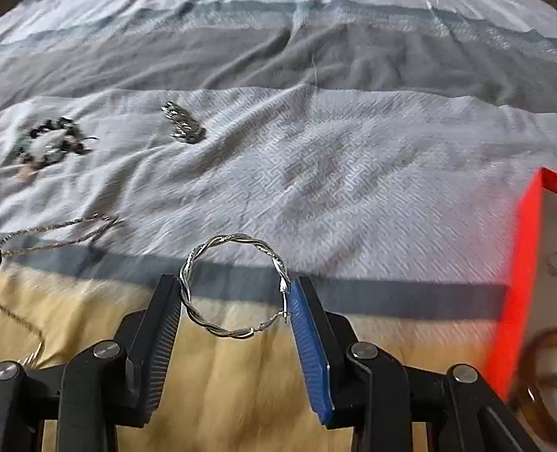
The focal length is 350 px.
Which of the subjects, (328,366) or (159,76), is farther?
(159,76)

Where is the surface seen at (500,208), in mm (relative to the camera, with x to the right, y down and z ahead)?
(157, -9, 207)

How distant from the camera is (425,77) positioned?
0.967ft

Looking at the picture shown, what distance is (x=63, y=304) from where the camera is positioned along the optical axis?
17.5 centimetres

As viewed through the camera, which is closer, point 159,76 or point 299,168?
point 299,168

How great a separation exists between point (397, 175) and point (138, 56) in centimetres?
31.9

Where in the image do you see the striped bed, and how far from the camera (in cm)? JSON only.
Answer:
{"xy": [283, 163], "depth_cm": 24.0}

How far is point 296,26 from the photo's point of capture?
376mm

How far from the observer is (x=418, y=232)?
0.202 m

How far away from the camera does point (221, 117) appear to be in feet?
0.897

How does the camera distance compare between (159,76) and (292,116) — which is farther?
(159,76)

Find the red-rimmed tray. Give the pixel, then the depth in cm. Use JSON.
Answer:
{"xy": [524, 263], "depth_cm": 15.8}

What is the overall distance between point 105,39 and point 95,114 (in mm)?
204

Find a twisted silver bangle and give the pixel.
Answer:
(234, 294)

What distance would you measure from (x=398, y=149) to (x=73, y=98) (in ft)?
1.063

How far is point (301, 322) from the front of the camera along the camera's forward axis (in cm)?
9.9

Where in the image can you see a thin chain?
(48, 241)

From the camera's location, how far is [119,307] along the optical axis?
17.6cm

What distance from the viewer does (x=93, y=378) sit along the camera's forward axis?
0.199ft

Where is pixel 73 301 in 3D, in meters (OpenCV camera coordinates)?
(-0.120, 0.048, 0.176)

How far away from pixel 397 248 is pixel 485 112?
6.83 inches
